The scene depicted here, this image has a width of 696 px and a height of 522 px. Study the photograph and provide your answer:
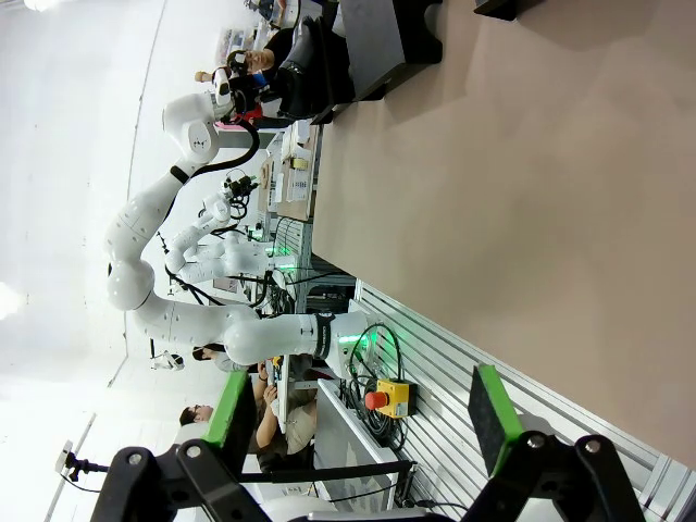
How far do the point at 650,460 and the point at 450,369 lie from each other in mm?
429

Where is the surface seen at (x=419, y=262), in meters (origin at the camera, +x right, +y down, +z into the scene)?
(0.104, -0.009, 0.575)

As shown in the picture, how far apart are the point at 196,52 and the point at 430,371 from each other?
5.363 meters

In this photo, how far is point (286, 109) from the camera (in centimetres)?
92.0

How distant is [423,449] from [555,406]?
38.7 cm

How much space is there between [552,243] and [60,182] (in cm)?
534.8

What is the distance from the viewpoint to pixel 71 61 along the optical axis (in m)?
3.793

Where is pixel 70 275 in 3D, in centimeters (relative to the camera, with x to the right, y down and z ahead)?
(-348.1, 8.8, 406.9)

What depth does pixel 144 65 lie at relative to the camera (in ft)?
13.966

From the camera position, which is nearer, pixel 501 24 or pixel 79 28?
pixel 501 24

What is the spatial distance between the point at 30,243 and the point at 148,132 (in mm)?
2114

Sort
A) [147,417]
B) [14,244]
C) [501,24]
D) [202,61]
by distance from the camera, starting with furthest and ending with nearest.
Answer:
[202,61]
[14,244]
[147,417]
[501,24]

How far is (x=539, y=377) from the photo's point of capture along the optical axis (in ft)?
1.089

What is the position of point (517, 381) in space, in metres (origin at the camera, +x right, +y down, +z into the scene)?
(0.249, 0.167, 0.532)

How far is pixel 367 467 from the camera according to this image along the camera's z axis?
67.9cm

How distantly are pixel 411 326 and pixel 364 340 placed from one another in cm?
20.8

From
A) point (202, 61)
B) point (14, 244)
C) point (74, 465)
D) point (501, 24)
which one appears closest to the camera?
point (501, 24)

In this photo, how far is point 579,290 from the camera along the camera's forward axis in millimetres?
298

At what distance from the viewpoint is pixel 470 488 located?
0.601 m

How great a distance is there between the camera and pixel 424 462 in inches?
29.76

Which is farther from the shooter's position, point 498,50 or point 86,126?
point 86,126

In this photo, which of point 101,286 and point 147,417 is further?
point 101,286

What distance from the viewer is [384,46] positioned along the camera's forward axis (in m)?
0.550
